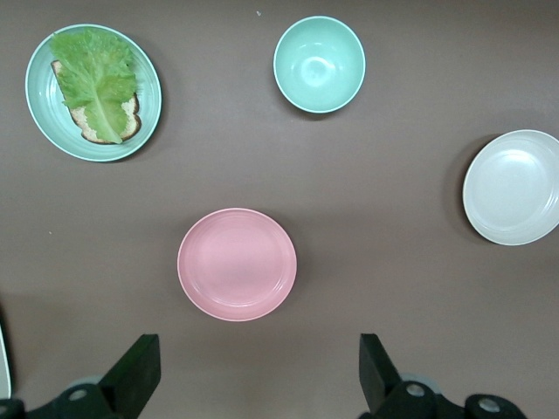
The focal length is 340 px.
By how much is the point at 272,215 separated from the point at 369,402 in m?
0.455

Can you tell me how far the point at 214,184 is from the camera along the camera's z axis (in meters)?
0.565

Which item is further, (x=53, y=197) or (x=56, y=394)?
(x=56, y=394)

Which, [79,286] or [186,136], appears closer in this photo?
[186,136]

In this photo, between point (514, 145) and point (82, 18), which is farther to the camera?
point (514, 145)

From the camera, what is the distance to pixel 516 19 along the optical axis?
540mm

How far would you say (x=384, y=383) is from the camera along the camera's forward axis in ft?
0.372

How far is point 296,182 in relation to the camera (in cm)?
57.1

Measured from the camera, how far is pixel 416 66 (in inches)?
21.49

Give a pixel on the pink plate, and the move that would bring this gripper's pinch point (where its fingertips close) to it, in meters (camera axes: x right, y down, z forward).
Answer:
(237, 264), offset (-0.068, 0.026, 0.424)

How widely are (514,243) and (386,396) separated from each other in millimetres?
602

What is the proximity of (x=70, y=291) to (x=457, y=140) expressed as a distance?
2.344 feet

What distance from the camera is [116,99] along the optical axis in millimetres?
512

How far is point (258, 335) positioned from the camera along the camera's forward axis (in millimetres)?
615

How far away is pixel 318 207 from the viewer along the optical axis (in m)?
0.579

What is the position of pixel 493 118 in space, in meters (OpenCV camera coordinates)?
(0.355, -0.160, 0.565)

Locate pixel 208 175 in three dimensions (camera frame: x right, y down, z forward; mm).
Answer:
(-123, -64, 562)

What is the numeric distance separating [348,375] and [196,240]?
1.250ft
